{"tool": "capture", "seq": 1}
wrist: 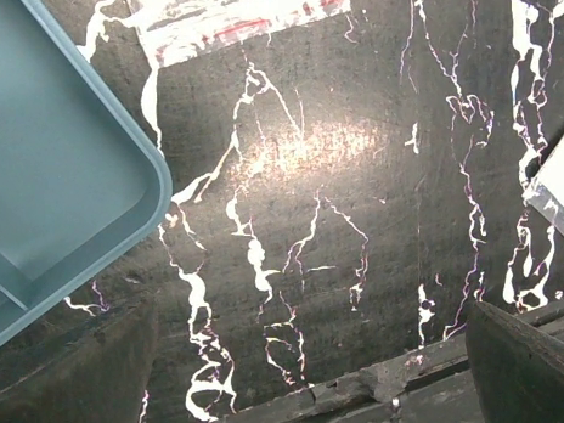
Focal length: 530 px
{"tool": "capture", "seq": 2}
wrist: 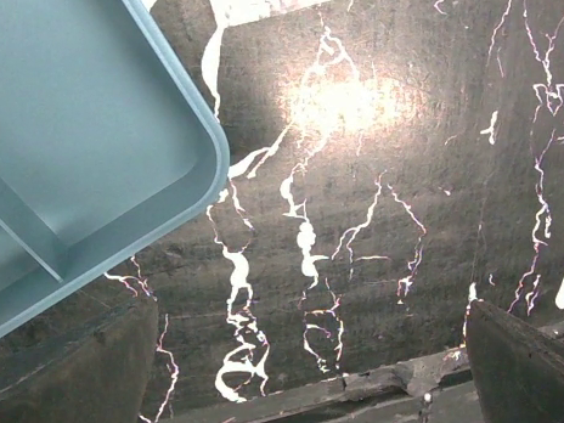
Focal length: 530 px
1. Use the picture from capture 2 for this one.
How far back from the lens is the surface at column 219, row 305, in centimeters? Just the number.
24.4
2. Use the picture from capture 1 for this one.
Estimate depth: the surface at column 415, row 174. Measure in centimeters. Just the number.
27.9
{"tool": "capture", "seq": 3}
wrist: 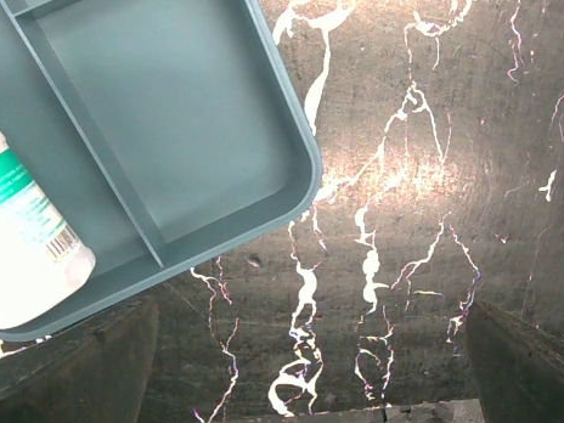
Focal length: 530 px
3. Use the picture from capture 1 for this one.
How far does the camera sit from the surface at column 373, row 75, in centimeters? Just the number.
25.6
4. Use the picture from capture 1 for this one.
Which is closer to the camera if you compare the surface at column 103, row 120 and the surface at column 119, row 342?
surface at column 119, row 342
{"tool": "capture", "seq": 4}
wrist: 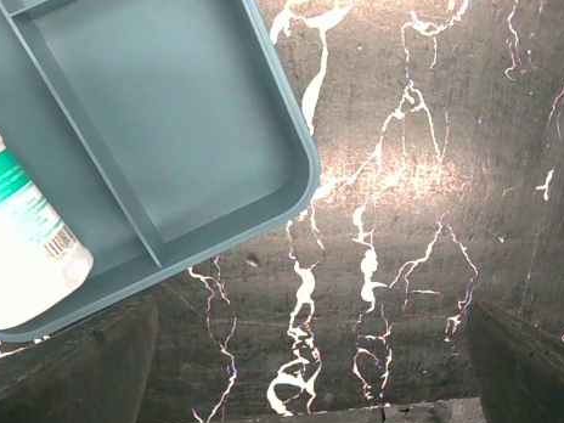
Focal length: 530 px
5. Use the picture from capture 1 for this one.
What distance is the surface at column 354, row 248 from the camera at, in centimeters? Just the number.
28.0
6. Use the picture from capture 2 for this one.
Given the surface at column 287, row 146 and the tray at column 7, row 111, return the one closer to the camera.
tray at column 7, row 111
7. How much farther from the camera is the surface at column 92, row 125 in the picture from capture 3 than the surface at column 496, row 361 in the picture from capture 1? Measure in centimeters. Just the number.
9.6
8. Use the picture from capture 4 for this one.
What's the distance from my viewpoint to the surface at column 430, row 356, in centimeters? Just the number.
28.6
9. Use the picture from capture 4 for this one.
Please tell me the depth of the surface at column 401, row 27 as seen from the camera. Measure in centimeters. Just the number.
23.0
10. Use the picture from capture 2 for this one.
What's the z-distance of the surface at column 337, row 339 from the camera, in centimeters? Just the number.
27.1
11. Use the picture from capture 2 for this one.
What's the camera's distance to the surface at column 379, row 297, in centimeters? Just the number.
26.7
